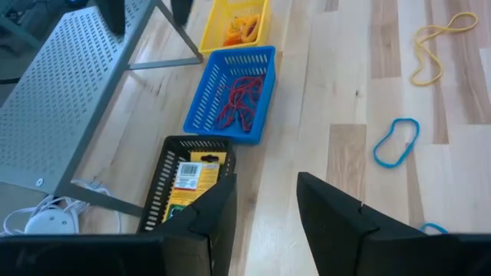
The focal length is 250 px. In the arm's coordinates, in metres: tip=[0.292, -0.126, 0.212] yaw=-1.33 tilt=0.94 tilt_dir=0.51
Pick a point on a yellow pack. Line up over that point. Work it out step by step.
Yellow pack: at (196, 175)
Spot straight below the gripper: (321, 248)
Gap right in the image ≈ -0.158 m
Gap up in the image ≈ 0.103 m
Image right, in the arm's axes = (cos(yaw), sin(yaw)) = (cos(-1.33), sin(-1.33)) = (0.238, -0.971)
Image up, in the arm's axes = (-sin(yaw), cos(yaw)) = (0.971, 0.238)
Move = gap right · image right + gap up · image up = -0.158 · (0.238, -0.971) + 0.103 · (0.971, 0.238) = (0.062, 0.178) m
Target = tip + move = (0.292, -0.126) + (0.062, 0.178) = (0.354, 0.052) m
Distance to move = √(0.062² + 0.178²) = 0.188 m
Lined up before the move (within 0.02 m)? 0.188 ≥ 0.02, so no
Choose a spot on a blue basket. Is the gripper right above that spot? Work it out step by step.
Blue basket: at (234, 64)
Spot straight below the gripper: (321, 248)
Gap right in the image ≈ -0.094 m
Gap up in the image ≈ 0.287 m
Image right, in the arm's axes = (cos(yaw), sin(yaw)) = (cos(-1.33), sin(-1.33)) = (0.238, -0.971)
Image up, in the arm's axes = (-sin(yaw), cos(yaw)) = (0.971, 0.238)
Move = gap right · image right + gap up · image up = -0.094 · (0.238, -0.971) + 0.287 · (0.971, 0.238) = (0.256, 0.160) m
Target = tip + move = (0.292, -0.126) + (0.256, 0.160) = (0.548, 0.034) m
Distance to move = √(0.256² + 0.160²) = 0.302 m
Lined up (within 0.02 m)? 0.302 ≥ 0.02, so no
